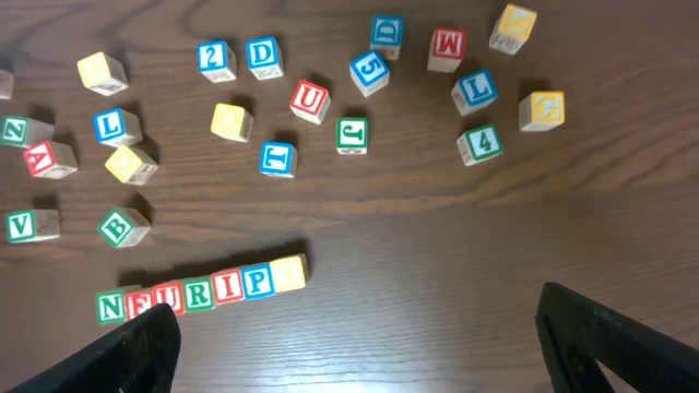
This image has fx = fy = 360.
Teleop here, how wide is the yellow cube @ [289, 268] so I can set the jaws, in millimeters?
35 mm
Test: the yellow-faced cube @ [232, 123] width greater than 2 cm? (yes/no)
Yes
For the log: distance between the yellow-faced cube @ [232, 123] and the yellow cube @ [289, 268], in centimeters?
15.5 cm
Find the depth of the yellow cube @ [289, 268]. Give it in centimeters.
34.0 cm
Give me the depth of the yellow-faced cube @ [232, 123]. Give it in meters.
0.355 m
